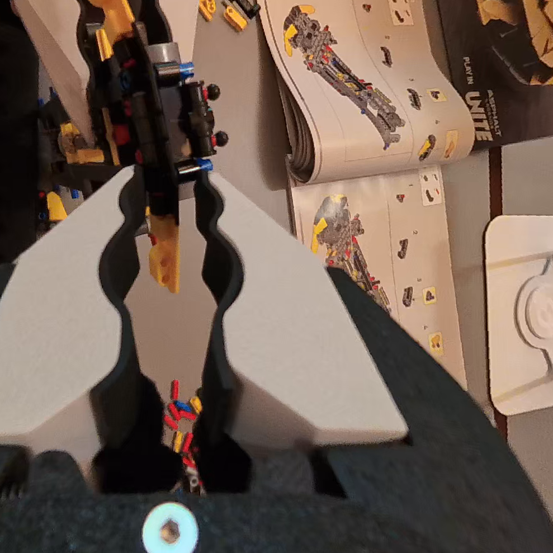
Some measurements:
Pixel (41, 364) lies at roughly 6.9 cm from the camera.
From pixel (41, 364) to pixel (340, 527) it is 4.8 cm.
Pixel (63, 125) is farther from the camera than pixel (279, 356) by 14.6 cm.
Pixel (545, 97) lies at roughly 47.3 cm from the camera.
The nearer to the camera, of pixel (392, 51) and pixel (340, 527), is pixel (340, 527).
